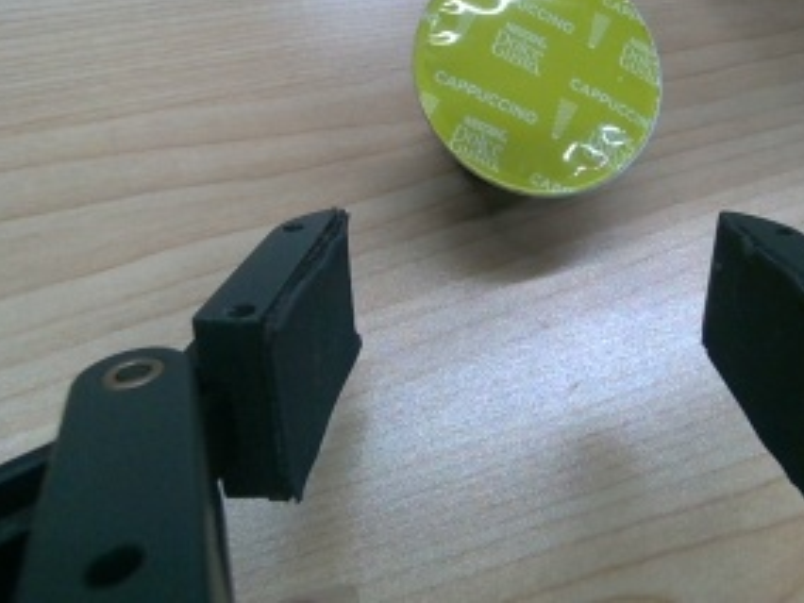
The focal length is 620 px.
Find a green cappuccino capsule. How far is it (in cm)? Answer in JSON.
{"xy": [539, 69], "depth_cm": 12.5}
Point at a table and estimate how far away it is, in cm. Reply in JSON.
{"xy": [106, 94], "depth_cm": 15.1}
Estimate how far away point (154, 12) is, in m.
0.17
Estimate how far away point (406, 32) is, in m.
0.18
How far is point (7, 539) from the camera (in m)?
0.06
